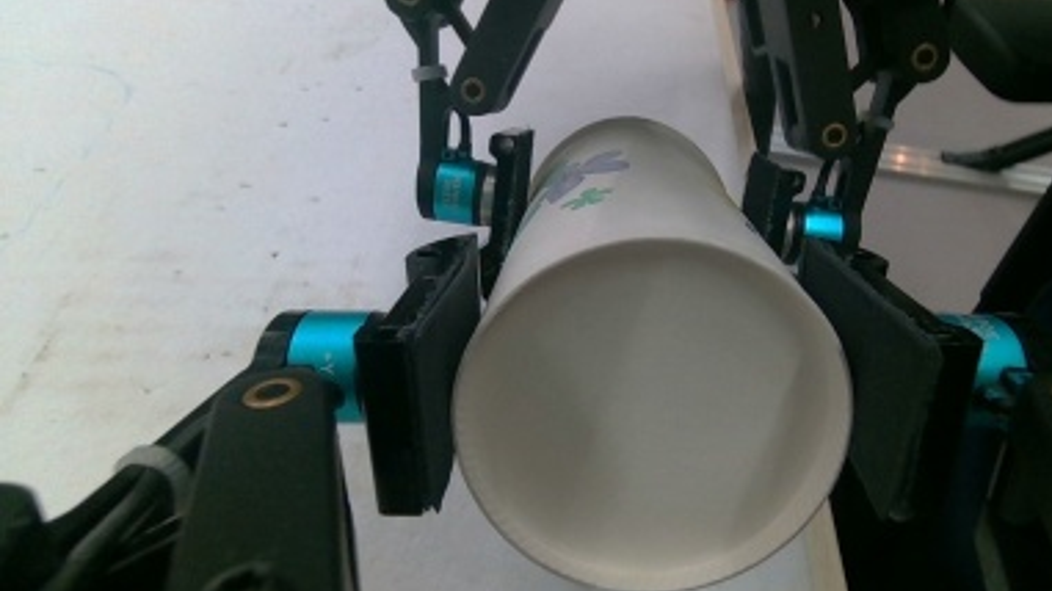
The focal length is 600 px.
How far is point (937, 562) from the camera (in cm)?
25.7
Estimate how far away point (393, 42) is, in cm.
33.6
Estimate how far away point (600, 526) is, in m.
0.08
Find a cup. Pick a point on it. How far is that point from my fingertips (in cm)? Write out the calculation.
Where the fingertips would meet: at (636, 312), depth ≈ 11.4 cm
Cup: at (653, 410), depth ≈ 8.0 cm
Forward = object depth - fingertip depth = 8.0 - 11.4 = -3.4 cm
Right of the fingertips ≈ -0.1 cm
Down from the fingertips ≈ 1.1 cm
Distance = √(forward² + right² + down²) = √((-3.4)² + (-0.1)² + 1.1²) = 3.6 cm
